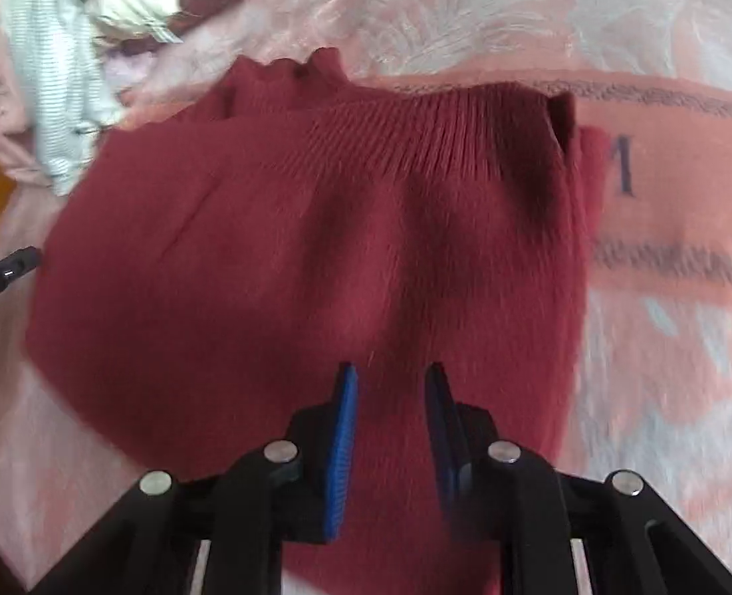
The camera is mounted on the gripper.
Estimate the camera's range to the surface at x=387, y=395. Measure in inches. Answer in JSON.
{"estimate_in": 6.2}

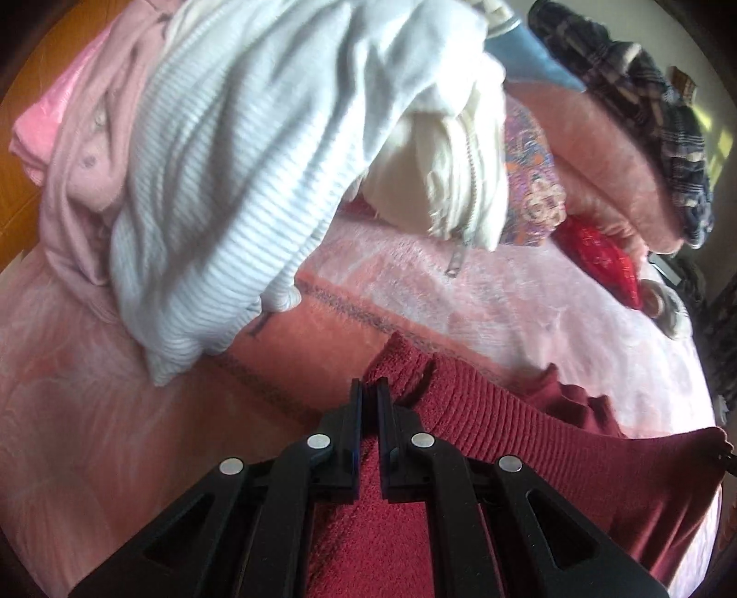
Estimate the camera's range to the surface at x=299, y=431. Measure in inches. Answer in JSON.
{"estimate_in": 7.2}

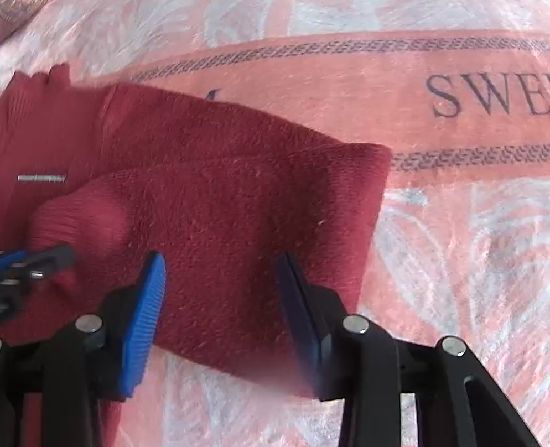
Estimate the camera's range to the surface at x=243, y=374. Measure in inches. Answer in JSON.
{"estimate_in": 7.2}

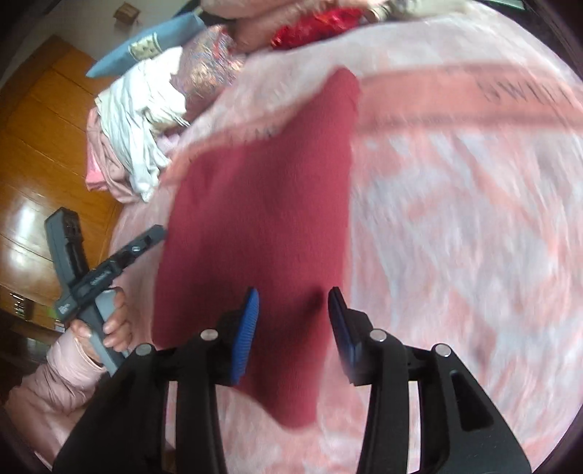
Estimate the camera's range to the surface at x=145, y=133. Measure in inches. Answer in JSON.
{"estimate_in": 18.8}

